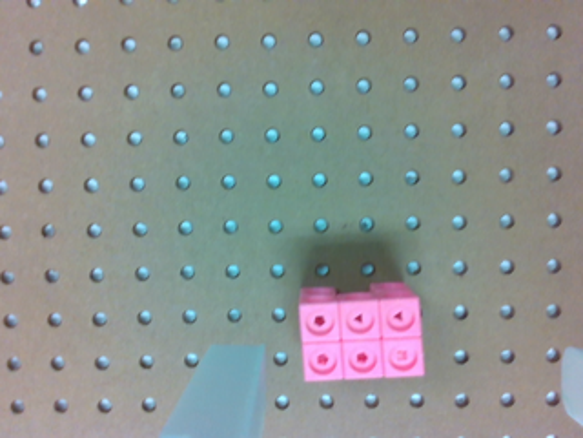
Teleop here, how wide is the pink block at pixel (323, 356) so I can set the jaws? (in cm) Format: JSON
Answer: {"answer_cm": 1.9}
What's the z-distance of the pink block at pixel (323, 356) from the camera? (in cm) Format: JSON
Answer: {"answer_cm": 27.9}
